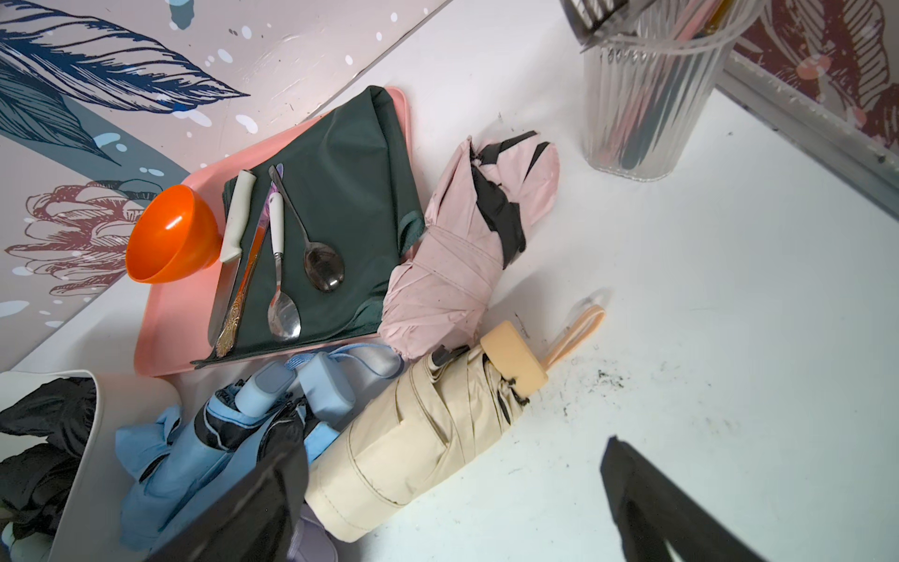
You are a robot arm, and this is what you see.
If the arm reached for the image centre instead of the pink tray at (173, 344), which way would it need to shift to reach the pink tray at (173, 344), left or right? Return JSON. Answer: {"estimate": "left"}
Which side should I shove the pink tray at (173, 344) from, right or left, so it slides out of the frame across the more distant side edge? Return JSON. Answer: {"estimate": "left"}
